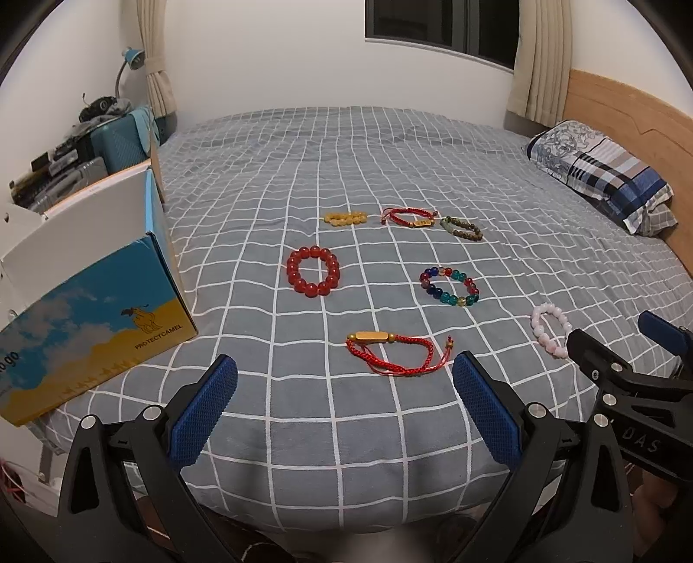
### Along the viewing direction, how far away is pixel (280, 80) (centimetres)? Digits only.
92.4

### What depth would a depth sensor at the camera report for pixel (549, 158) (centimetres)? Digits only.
73.2

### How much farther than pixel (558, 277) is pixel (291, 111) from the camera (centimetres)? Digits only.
68.8

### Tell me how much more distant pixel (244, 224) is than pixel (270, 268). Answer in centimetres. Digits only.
6.6

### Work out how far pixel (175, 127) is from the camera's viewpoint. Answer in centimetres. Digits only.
99.5

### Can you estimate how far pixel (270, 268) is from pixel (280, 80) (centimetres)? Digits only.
112.8

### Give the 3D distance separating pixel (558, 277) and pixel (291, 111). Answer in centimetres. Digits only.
116.7

